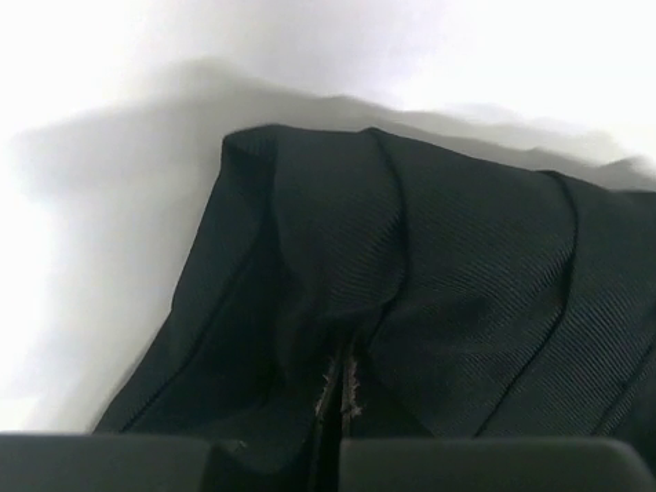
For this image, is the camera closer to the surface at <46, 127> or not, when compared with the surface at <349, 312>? Yes
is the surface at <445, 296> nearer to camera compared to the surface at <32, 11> No
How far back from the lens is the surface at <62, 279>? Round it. 12 centimetres
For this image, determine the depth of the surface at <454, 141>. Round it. 14 centimetres
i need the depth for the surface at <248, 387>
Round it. 14 centimetres
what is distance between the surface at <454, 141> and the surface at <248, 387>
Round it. 8 centimetres
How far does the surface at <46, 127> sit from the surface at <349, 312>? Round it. 7 centimetres
